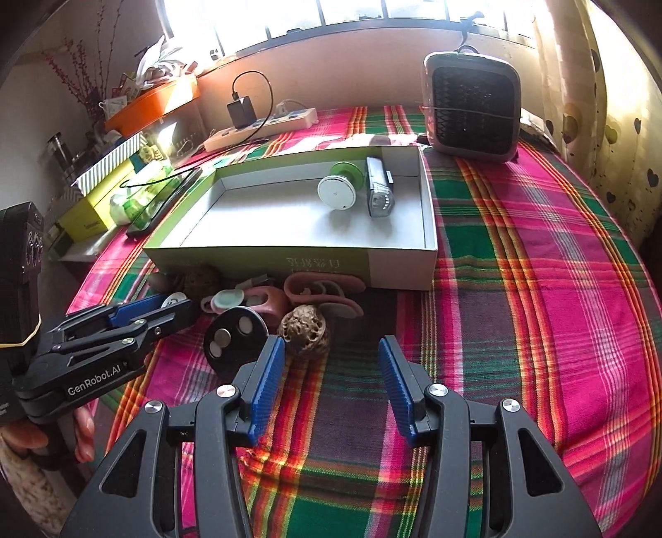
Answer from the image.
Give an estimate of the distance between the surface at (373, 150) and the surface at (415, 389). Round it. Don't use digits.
nine inches
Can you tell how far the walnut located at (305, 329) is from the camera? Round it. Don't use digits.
five inches
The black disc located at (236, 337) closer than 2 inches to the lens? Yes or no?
no
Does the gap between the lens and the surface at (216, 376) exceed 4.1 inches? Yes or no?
yes
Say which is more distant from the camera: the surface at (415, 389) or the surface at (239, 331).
the surface at (239, 331)
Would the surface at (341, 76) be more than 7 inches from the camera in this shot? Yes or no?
yes
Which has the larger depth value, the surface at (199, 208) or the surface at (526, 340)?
the surface at (199, 208)
